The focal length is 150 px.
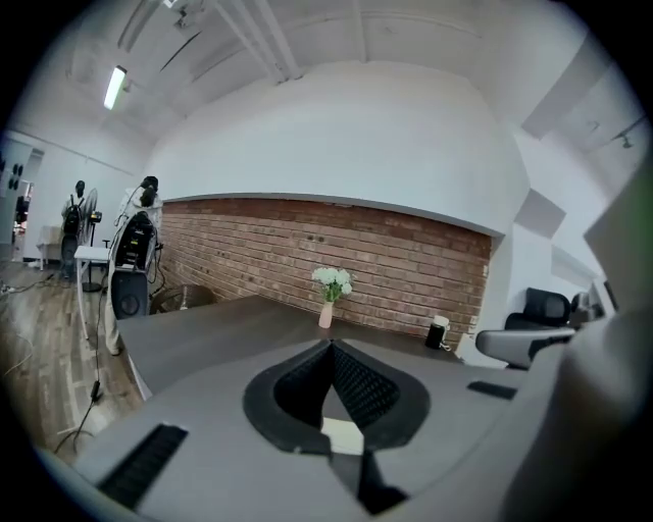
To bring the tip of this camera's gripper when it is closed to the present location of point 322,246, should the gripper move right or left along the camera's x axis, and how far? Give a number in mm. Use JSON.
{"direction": "left", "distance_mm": 46}

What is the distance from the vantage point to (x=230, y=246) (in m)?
1.09

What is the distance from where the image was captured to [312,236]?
940 mm

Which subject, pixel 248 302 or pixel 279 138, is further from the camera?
pixel 279 138

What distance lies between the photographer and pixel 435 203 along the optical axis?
0.67m

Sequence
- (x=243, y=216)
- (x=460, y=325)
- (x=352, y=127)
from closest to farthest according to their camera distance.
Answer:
1. (x=460, y=325)
2. (x=352, y=127)
3. (x=243, y=216)

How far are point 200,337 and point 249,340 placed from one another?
163mm

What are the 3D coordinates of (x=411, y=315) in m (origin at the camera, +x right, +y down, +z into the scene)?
(0.463, 0.308, 0.781)

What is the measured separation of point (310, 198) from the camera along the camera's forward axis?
868 millimetres

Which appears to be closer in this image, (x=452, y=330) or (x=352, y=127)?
(x=452, y=330)

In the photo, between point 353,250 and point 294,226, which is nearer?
point 353,250

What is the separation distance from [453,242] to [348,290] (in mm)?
691

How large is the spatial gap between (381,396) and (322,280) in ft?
1.95

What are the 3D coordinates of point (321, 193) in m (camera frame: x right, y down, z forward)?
(-0.040, -0.372, 0.802)

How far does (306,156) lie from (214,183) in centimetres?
83.4

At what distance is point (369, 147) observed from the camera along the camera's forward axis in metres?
0.75

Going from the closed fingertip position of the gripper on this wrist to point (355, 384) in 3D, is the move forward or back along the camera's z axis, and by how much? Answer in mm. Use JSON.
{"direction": "back", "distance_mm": 34}

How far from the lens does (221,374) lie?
27.7 centimetres

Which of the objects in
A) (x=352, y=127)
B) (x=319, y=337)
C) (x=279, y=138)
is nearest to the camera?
(x=319, y=337)

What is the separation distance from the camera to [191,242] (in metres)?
1.24

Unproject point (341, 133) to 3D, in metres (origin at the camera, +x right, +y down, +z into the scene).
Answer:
(0.075, -0.797, 0.795)

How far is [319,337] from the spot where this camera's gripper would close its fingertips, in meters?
0.56

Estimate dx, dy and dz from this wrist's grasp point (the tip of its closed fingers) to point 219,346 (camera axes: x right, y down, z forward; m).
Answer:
(-0.342, 0.207, 0.268)

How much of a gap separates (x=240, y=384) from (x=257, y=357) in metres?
0.12

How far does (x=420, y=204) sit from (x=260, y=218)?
1.02 m

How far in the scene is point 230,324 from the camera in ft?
1.70

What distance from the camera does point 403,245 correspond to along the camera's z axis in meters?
0.82
